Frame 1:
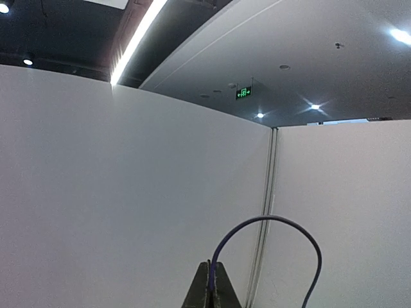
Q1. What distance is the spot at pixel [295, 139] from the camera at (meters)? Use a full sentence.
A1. From where the picture was taken, the spot at pixel [295, 139] is about 0.91 m away.

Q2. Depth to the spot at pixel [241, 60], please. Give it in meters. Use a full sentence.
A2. The camera is separated from the spot at pixel [241, 60] by 2.30 m.

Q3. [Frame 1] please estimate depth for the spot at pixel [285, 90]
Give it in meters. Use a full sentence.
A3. From where the picture was taken, the spot at pixel [285, 90] is about 2.84 m away.

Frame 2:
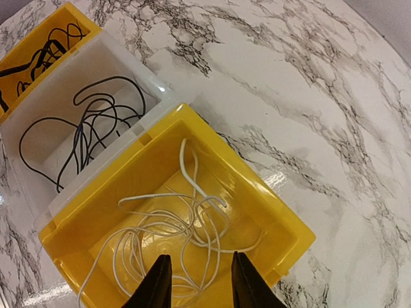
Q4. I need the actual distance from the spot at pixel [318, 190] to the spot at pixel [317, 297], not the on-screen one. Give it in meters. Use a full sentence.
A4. The straight-line distance between the spot at pixel [318, 190] and the spot at pixel [317, 297] is 0.11 m.

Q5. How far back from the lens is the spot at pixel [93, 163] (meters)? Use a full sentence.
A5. The range from the camera to the spot at pixel [93, 163] is 0.13 m.

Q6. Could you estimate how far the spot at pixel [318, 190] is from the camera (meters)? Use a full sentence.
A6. The spot at pixel [318, 190] lies at roughly 0.19 m from the camera.

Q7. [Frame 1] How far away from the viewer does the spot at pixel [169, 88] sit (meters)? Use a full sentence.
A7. The spot at pixel [169, 88] is at a depth of 3.54 m.

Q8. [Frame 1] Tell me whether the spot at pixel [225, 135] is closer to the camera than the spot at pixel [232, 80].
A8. yes

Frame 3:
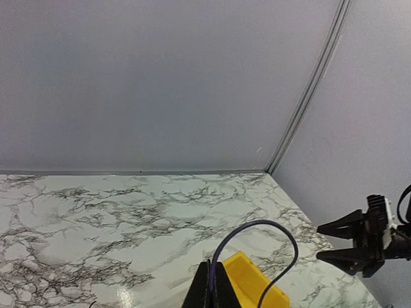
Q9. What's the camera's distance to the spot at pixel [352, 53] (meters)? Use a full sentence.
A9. The spot at pixel [352, 53] appears at a camera distance of 0.58 m.

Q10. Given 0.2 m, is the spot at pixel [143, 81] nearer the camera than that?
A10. no

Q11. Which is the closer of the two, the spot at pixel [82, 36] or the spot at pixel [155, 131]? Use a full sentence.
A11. Out of the spot at pixel [82, 36] and the spot at pixel [155, 131], closest to the camera is the spot at pixel [82, 36].

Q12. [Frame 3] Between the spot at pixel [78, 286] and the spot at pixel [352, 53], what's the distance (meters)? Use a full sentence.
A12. Between the spot at pixel [78, 286] and the spot at pixel [352, 53], the distance is 0.99 m.

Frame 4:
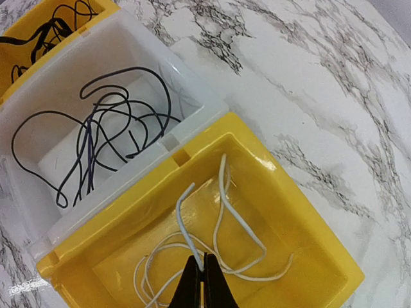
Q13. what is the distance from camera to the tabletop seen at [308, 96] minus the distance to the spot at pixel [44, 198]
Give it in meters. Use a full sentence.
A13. The additional distance from the camera to the tabletop seen at [308, 96], beyond the spot at pixel [44, 198], is 0.03 m.

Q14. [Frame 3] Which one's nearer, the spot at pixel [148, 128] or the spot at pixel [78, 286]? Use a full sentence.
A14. Comparing the spot at pixel [148, 128] and the spot at pixel [78, 286], the smaller distance from the camera belongs to the spot at pixel [78, 286].

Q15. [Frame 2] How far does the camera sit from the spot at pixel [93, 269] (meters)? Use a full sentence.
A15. Along the camera's viewing axis, the spot at pixel [93, 269] is 0.17 m out.

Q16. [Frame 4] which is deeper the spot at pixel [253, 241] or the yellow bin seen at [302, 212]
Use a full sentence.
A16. Of the two, the spot at pixel [253, 241] and the yellow bin seen at [302, 212], the farther is the spot at pixel [253, 241].

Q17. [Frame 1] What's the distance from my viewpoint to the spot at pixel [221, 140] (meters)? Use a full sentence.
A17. The spot at pixel [221, 140] appears at a camera distance of 0.84 m.

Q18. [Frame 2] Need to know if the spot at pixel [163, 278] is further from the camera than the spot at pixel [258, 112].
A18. no

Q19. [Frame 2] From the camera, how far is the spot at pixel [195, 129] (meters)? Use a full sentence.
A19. The photo places the spot at pixel [195, 129] at a depth of 0.13 m.

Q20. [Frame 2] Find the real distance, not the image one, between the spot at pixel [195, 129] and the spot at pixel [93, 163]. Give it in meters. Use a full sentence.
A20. The distance separating the spot at pixel [195, 129] and the spot at pixel [93, 163] is roughly 0.07 m.

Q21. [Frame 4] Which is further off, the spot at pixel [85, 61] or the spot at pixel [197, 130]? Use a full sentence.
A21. Comparing how far the spot at pixel [85, 61] and the spot at pixel [197, 130] are from the camera, the farther is the spot at pixel [85, 61].

